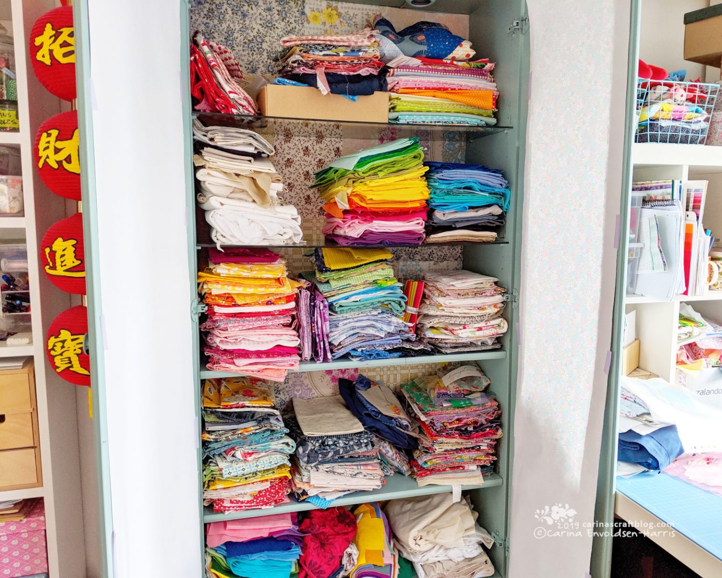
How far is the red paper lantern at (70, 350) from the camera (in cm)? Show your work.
Edges: (76, 305), (81, 385)
Actual size ≈ 24.0 cm
Size in the image = sqrt((81 - 76)^2 + (385 - 305)^2) = 80 px
Focal length ≈ 550 px
Depth = focal length * actual size / size in the image = 550 * 24.0 / 80 = 165.0 cm
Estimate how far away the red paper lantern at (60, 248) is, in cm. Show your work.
Edges: (77, 212), (81, 295)
Actual size ≈ 23.5 cm
Size in the image = sqrt((81 - 77)^2 + (295 - 212)^2) = 83 px
Depth = focal length * actual size / size in the image = 550 * 23.5 / 83 = 155.7 cm
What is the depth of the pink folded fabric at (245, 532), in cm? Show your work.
Edges: (206, 536), (294, 521)
Actual size ≈ 29.2 cm
Size in the image = sqrt((294 - 206)^2 + (536 - 521)^2) = 89 px
Depth = focal length * actual size / size in the image = 550 * 29.2 / 89 = 180.4 cm
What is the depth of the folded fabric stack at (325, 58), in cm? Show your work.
Edges: (279, 74), (384, 63)
Actual size ≈ 33.1 cm
Size in the image = sqrt((384 - 279)^2 + (74 - 63)^2) = 106 px
Depth = focal length * actual size / size in the image = 550 * 33.1 / 106 = 171.7 cm
